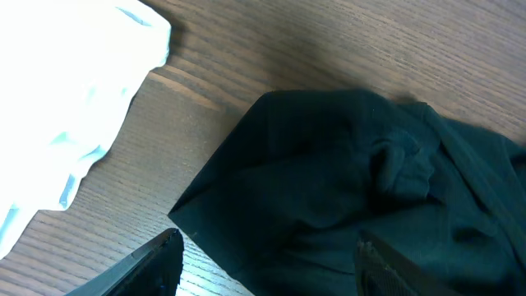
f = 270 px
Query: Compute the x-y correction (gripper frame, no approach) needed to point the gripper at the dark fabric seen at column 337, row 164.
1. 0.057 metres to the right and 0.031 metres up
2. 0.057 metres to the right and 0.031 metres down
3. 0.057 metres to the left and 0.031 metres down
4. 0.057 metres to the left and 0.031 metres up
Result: 2. 0.057 metres to the right and 0.031 metres down
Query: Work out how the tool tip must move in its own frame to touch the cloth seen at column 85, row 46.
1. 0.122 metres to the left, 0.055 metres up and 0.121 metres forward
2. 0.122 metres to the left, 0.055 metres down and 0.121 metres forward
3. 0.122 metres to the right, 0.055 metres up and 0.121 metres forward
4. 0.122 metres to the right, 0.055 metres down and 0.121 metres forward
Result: 1. 0.122 metres to the left, 0.055 metres up and 0.121 metres forward
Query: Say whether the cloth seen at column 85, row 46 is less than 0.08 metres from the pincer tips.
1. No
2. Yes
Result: 1. No
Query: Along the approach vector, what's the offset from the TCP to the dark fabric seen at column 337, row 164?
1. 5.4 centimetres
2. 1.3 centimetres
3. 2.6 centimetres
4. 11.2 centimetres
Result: 4. 11.2 centimetres
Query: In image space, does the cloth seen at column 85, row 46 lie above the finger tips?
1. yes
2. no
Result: 1. yes
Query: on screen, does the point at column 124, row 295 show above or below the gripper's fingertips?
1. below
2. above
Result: 1. below
